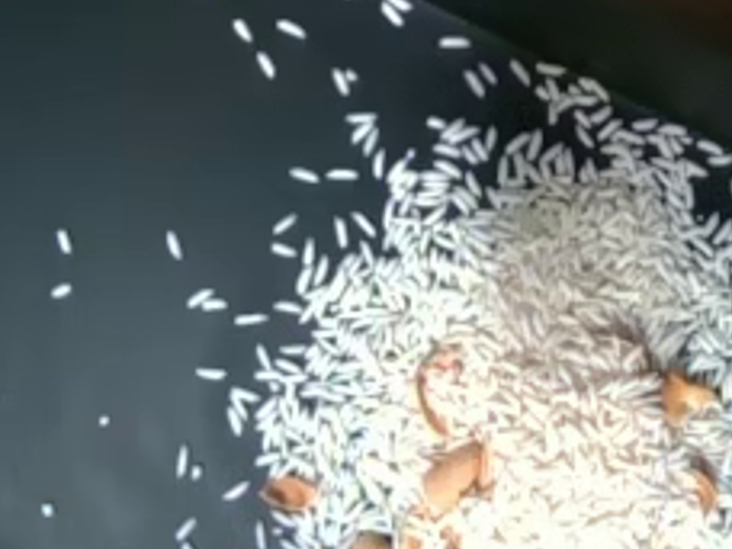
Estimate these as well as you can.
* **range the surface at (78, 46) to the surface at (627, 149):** 12 cm
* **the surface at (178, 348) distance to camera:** 24 cm
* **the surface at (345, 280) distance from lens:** 24 cm
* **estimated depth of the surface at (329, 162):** 24 cm
